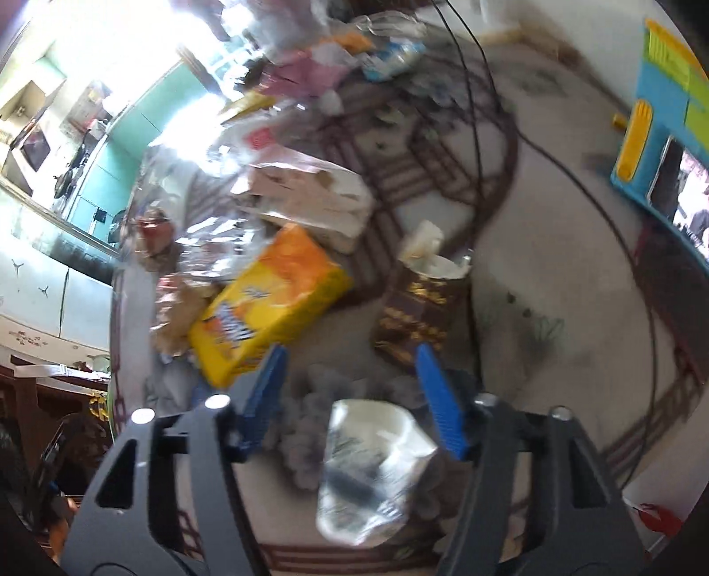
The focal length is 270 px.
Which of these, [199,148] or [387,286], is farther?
[199,148]

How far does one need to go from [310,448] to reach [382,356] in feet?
0.293

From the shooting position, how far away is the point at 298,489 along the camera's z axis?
162 millimetres

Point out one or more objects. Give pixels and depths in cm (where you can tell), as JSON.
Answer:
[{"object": "yellow snack packet", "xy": [270, 305], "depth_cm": 17.7}, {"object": "black cable", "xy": [475, 133]}, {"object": "white paper bag", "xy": [310, 194], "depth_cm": 18.5}, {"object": "crumpled white wrapper", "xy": [372, 465]}]

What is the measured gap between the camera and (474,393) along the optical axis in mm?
77

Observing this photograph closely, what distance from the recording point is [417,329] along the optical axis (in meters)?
0.154

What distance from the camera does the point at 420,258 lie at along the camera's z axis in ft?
0.537

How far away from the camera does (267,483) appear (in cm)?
16.9

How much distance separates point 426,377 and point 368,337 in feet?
0.297

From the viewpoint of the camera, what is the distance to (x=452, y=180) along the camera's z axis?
208 mm

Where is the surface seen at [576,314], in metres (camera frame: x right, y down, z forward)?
(0.159, 0.026, 0.145)

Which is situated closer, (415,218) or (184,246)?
(415,218)

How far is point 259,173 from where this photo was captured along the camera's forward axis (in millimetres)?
220

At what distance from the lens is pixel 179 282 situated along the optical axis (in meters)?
0.196

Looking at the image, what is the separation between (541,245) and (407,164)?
13.5cm

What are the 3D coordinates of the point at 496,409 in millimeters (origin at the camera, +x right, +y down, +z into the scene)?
(44, 40, 68)

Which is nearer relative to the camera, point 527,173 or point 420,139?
point 527,173

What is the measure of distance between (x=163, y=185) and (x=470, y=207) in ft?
1.589
